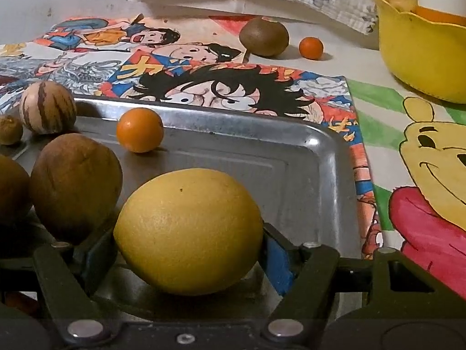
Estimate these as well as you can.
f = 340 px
Question: How wide is the yellow lemon at x=188, y=231 where the fingers would close on it? Answer in a sentence.
Answer: In reality, the yellow lemon at x=188, y=231 is 5.1 centimetres wide.

Question: Planning a pinch grasp: is the tiny orange at x=140, y=130 narrower than the 4.8 centimetres finger gap? Answer yes or no.
Answer: Yes.

Question: please estimate depth for the yellow bowl at x=447, y=62
Answer in a sentence.
Answer: The depth of the yellow bowl at x=447, y=62 is 27.7 centimetres.

Question: How far is the yellow lemon at x=188, y=231 from where the picture was taken? Answer in a sentence.
Answer: Seen from the camera, the yellow lemon at x=188, y=231 lies at a depth of 11.0 centimetres.

Question: Would you say the tiny orange at x=140, y=130 or the brown kiwi-like fruit at x=264, y=37 is farther from the camera? Answer in a sentence.
Answer: Between the tiny orange at x=140, y=130 and the brown kiwi-like fruit at x=264, y=37, the greater distance from the camera belongs to the brown kiwi-like fruit.

